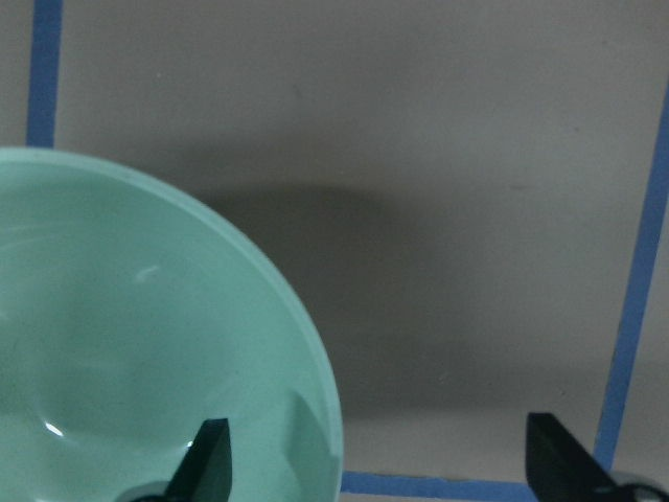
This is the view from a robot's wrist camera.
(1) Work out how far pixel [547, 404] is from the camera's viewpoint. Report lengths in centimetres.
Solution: 19.9
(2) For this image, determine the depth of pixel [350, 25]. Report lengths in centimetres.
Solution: 17.3
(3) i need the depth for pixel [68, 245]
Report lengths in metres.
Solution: 0.166
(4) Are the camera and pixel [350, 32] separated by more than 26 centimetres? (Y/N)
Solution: N
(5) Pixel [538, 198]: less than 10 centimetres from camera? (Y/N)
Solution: N
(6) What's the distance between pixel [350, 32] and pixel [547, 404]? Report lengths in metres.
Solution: 0.164
